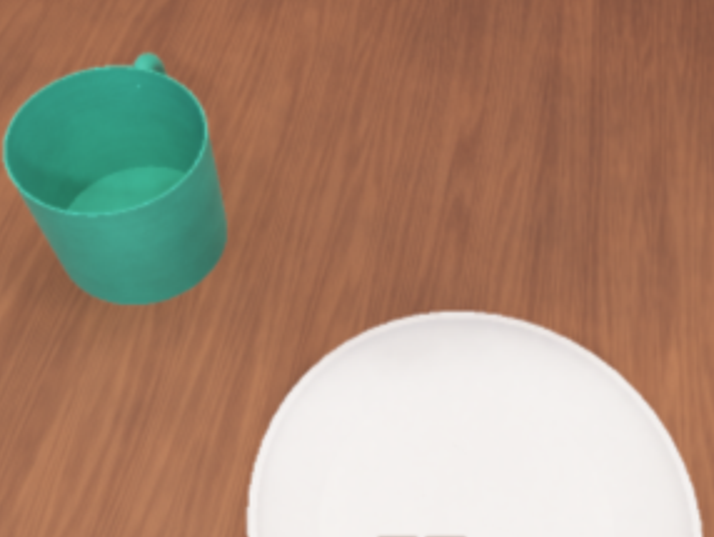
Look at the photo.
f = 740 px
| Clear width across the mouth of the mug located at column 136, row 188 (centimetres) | 8.8 |
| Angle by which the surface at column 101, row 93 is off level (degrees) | 90 |
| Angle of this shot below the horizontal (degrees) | 56 |
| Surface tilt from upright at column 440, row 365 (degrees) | 59 |
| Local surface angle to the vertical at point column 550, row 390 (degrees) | 58 |
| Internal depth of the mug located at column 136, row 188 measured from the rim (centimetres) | 7.0 |
